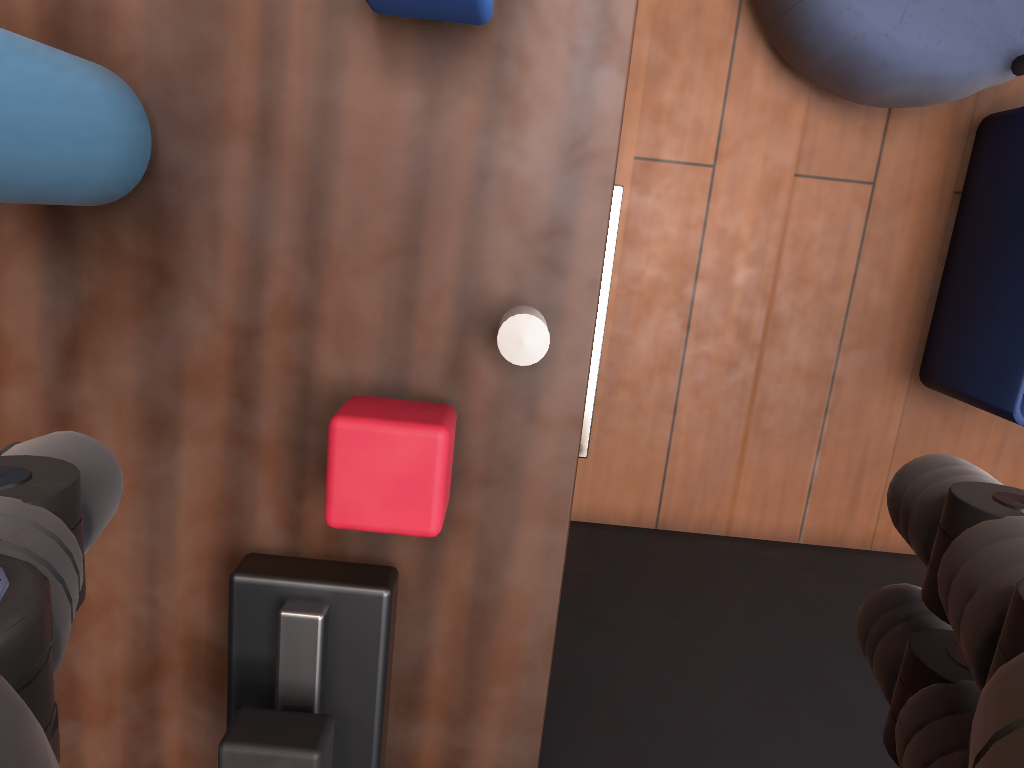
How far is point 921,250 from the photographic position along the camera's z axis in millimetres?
1252

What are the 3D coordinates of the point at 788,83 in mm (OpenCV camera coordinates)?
(465, -505, 1192)

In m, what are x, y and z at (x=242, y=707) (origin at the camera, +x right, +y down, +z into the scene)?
(-0.138, 0.166, 0.364)

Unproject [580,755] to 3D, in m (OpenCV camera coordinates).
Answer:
(0.074, 0.400, 0.763)

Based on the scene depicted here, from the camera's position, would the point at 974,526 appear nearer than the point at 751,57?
Yes

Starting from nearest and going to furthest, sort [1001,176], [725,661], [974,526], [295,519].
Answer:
1. [974,526]
2. [295,519]
3. [725,661]
4. [1001,176]

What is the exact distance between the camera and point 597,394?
4.314 ft

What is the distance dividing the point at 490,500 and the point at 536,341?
107 millimetres

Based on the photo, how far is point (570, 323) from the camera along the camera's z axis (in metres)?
0.380

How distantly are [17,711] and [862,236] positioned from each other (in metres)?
1.382

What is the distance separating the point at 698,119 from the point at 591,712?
0.942 m

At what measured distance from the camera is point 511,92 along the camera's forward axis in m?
0.355

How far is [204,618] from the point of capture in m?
0.422

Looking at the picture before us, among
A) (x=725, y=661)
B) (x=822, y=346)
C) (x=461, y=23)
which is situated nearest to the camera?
(x=461, y=23)

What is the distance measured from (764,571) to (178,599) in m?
1.061

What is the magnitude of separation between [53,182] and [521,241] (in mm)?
211

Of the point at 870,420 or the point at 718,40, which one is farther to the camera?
the point at 870,420

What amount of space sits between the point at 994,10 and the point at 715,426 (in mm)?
747

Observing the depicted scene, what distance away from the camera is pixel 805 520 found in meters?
1.368

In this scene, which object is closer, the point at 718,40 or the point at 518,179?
the point at 518,179

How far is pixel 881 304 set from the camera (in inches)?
50.14

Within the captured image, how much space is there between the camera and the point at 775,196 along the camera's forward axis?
4.045 feet

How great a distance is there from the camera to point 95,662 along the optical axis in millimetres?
429
